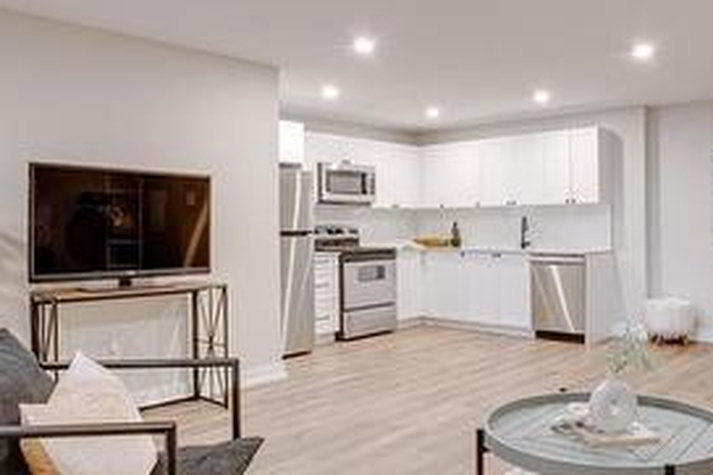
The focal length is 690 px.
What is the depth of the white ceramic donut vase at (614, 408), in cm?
231.3
